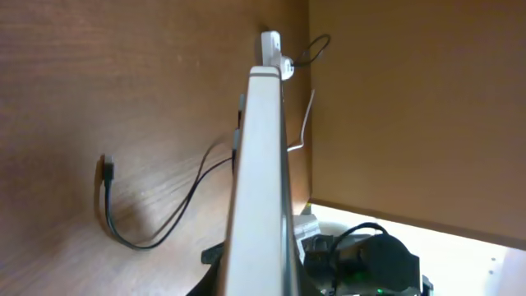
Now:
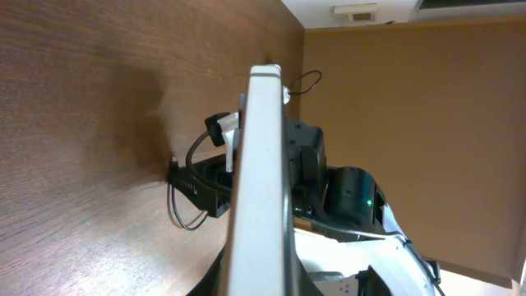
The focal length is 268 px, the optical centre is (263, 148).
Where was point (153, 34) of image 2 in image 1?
[76, 25]
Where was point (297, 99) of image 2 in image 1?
[306, 70]
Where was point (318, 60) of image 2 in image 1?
[327, 16]
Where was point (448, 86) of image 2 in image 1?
[494, 27]
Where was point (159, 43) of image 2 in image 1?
[90, 37]
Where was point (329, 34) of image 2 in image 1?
out of view
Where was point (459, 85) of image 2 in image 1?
[509, 24]
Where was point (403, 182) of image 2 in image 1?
[436, 150]
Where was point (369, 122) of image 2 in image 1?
[393, 83]
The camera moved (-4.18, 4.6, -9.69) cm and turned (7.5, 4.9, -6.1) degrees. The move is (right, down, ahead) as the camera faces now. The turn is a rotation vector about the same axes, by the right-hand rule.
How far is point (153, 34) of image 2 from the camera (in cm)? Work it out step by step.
Match in image 1: (76, 25)
Lens distortion: small
Corrected for the turn = (76, 25) rotated by (-7.5, -4.9, 6.1) degrees = (64, 39)
Disparity in x = 64 - 153 = -89 px
Pixels from centre = 64 - 263 = -199 px
Depth = (focal length · move right - pixels from centre · move ahead) / disparity = (268 · (-4.18) - (-199) · (-9.69)) / (-89) = (-1120.24 - 1928.31) / (-89) = -3048.55 / (-89) = 34.3 cm
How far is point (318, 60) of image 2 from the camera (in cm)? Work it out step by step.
Match in image 1: (327, 16)
Lens distortion: small
Corrected for the turn = (327, 16) rotated by (-7.5, -4.9, 6.1) degrees = (311, 65)
Disparity in x = 311 - 318 = -7 px, too small to triangulate
Estimated depth ≈ 105.4 cm
